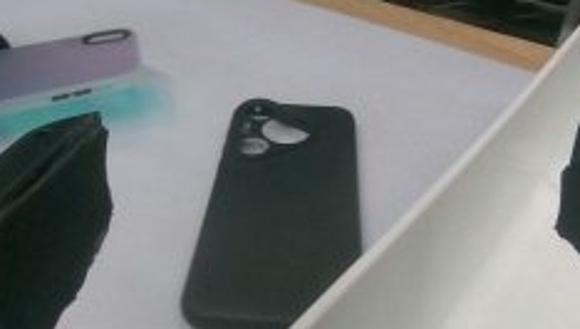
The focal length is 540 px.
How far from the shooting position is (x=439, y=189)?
6.25 inches

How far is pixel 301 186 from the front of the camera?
285 millimetres

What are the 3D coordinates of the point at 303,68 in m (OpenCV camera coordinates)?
(0.010, -0.074, 0.405)

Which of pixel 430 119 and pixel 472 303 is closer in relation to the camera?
pixel 472 303

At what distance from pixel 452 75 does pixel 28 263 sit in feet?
1.22

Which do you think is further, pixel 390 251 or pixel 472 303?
pixel 472 303

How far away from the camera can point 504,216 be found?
9.75 inches

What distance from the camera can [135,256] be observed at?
260mm

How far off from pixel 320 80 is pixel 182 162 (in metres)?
0.13

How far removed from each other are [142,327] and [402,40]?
1.034 ft

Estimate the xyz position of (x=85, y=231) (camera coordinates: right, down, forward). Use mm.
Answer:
(-33, 11, 87)

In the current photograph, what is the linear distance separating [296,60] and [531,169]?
0.21m

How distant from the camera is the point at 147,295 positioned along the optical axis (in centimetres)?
24.3

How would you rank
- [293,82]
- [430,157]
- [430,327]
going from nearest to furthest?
[430,327], [430,157], [293,82]

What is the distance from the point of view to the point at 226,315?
8.86 inches

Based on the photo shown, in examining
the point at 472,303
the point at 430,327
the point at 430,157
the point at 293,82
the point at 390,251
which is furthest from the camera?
the point at 293,82

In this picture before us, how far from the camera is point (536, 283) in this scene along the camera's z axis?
24.9cm

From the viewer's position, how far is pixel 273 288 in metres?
0.24

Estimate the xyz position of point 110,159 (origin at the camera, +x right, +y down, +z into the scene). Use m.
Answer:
(-0.106, -0.003, 0.316)

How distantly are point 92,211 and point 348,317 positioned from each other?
74mm

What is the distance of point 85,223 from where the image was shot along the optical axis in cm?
8.6

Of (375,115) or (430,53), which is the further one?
(430,53)

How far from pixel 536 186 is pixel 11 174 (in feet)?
0.89
